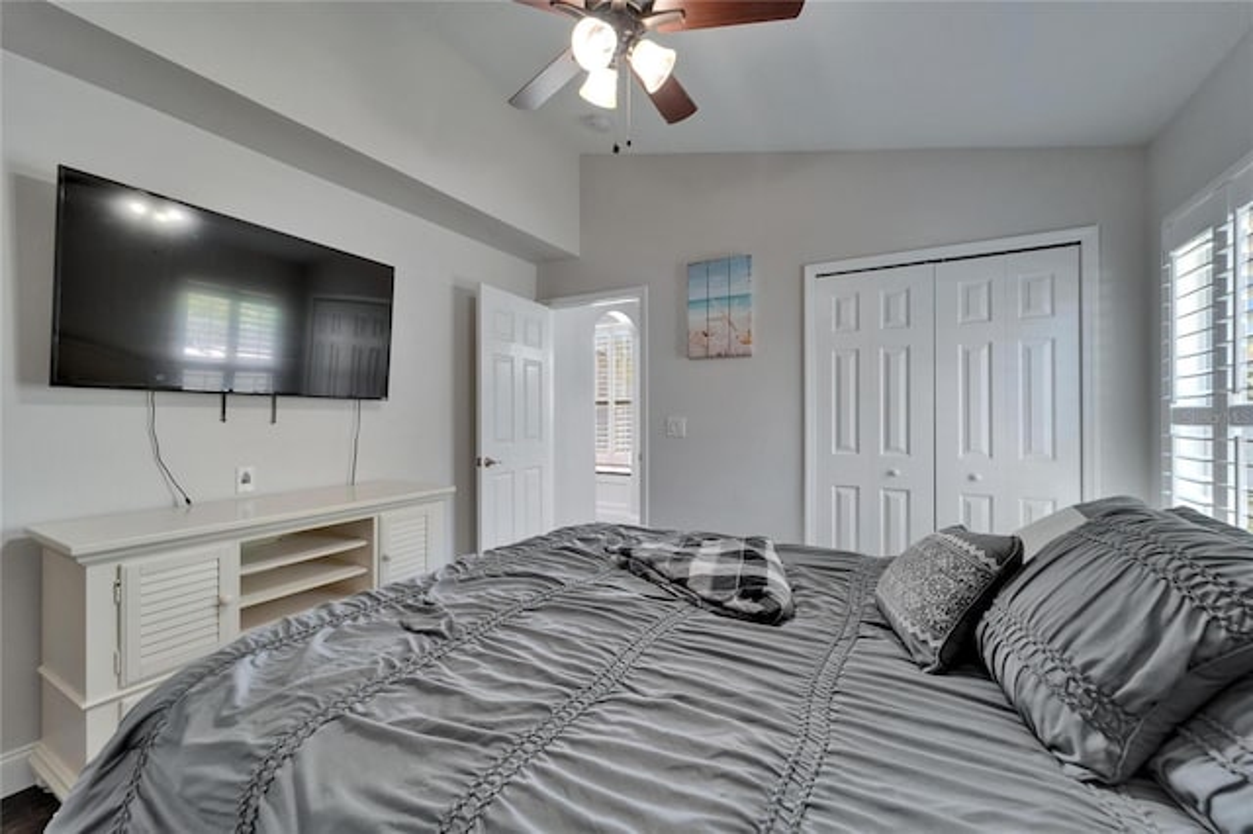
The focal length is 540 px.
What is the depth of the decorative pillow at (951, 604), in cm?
108.6
